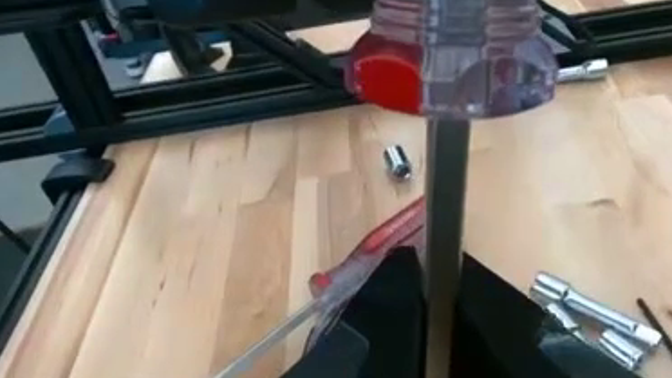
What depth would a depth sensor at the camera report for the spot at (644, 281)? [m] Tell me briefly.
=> 0.330 m, roughly.
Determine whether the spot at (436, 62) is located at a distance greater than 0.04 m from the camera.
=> yes
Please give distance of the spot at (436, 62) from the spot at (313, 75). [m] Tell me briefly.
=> Approximately 0.464 m.
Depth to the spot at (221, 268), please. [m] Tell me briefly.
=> Approximately 0.403 m.
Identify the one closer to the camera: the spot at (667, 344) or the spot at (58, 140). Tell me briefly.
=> The spot at (667, 344), by the look of it.
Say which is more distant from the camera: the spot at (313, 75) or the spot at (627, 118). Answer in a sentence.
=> That's the spot at (313, 75).
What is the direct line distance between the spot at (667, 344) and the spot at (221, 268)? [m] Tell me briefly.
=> Close to 0.273 m.
